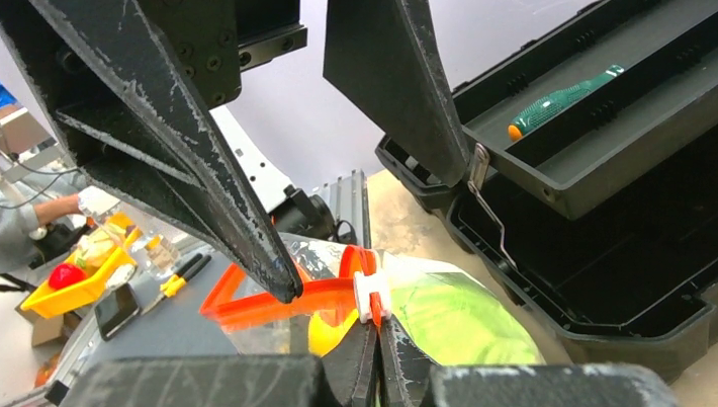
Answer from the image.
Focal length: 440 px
pixel (402, 138) range from camera:
16 centimeters
deeper object, pixel (7, 166) vs pixel (340, 190):
pixel (7, 166)
sensor-to-pixel (119, 252) distance:
103 centimeters
pixel (402, 138)–pixel (139, 53) distance:
9 centimeters
pixel (114, 138)/pixel (706, 334) closer to camera:
pixel (114, 138)
estimated 3D distance, pixel (119, 252) to pixel (114, 138):
104 centimeters
